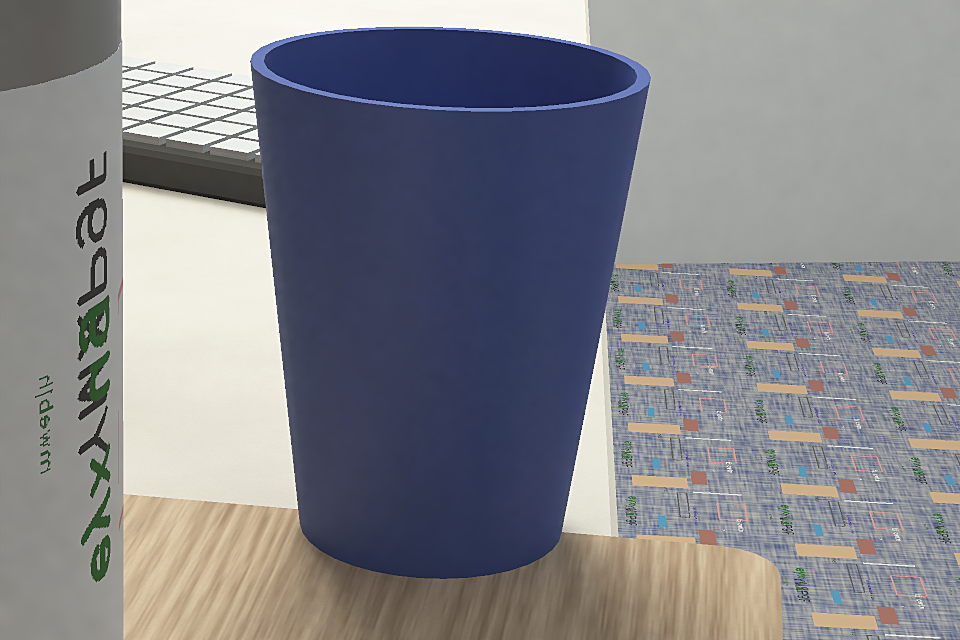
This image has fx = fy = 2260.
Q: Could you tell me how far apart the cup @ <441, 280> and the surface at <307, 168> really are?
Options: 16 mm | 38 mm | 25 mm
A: 38 mm
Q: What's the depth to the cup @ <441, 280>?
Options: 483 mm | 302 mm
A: 483 mm
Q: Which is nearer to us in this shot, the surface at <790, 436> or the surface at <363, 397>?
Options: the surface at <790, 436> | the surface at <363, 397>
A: the surface at <363, 397>
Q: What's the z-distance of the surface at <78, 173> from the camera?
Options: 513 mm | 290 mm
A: 290 mm
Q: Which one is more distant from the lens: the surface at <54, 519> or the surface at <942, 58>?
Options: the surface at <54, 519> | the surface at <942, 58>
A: the surface at <942, 58>
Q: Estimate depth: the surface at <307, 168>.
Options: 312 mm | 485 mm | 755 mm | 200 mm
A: 485 mm
